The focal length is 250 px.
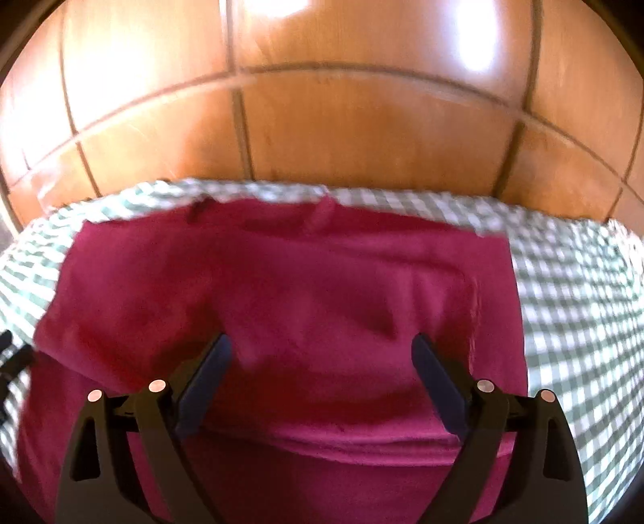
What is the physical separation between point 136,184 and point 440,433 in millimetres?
554

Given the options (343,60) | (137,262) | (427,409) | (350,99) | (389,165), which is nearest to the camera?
(427,409)

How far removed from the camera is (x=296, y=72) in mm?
231

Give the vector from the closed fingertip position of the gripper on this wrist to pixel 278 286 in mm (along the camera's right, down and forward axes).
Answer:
(-26, -27, 16)

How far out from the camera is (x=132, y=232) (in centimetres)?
18.1

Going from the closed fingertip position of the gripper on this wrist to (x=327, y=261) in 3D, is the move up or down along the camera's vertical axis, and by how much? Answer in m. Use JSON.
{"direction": "up", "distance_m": 0.042}

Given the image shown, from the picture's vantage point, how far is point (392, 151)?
303mm

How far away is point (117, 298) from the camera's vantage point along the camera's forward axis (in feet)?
0.451

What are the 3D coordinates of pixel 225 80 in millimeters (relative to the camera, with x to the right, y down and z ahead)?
(-126, -249, 237)

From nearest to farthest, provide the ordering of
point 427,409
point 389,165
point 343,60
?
point 427,409
point 343,60
point 389,165

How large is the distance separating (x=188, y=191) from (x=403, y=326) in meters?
0.321

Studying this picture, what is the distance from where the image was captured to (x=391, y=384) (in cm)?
11.5

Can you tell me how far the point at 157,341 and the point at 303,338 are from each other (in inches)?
3.47

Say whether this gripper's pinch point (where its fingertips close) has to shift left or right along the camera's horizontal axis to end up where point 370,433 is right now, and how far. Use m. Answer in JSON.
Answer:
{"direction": "right", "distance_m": 0.022}

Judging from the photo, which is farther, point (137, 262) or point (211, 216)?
point (211, 216)

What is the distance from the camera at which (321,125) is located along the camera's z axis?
28.6cm

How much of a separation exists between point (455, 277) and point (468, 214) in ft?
0.489

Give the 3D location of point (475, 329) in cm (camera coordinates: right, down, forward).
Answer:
(9.4, 3.6, 12.8)

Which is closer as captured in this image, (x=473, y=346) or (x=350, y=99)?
(x=473, y=346)

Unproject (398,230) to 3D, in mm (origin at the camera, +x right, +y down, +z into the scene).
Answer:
(58, -29, 178)

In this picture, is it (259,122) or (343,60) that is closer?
(343,60)

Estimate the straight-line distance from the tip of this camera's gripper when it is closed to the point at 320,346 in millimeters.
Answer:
5

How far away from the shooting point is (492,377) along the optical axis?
0.364ft

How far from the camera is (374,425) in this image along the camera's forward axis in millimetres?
99

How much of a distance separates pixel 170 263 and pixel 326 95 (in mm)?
259

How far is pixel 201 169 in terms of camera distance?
34.3 centimetres

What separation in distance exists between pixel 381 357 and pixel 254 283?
3.31 inches
